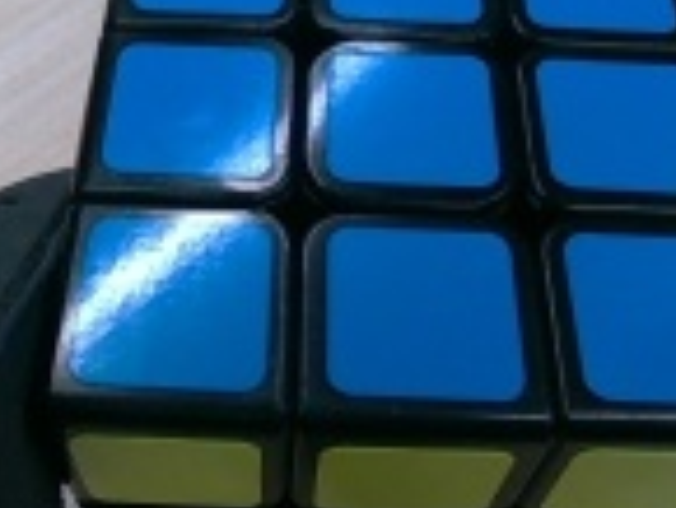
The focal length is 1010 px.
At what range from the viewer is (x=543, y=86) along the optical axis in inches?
3.29

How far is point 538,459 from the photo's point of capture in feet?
0.234

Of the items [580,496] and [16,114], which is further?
[16,114]

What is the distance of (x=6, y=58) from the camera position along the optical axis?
159mm

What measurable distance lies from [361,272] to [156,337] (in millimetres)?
15

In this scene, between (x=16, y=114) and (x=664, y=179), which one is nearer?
(x=664, y=179)

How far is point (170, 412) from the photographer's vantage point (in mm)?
67

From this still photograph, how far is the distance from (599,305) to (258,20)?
36 mm

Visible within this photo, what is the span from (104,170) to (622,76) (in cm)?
4.3

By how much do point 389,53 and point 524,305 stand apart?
25 mm

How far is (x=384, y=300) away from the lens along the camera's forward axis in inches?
2.81

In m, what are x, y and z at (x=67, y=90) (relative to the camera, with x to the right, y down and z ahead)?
(-0.043, -0.026, 0.157)

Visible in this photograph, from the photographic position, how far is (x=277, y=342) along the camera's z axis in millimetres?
69

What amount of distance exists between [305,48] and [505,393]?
34 mm

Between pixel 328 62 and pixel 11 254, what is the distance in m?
0.030

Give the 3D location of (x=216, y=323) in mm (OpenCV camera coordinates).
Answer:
(-8, 5, 69)

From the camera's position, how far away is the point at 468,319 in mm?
71

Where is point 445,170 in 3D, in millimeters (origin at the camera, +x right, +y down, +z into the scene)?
(8, -7, 78)

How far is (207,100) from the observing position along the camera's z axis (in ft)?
0.260

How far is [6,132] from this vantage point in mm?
151
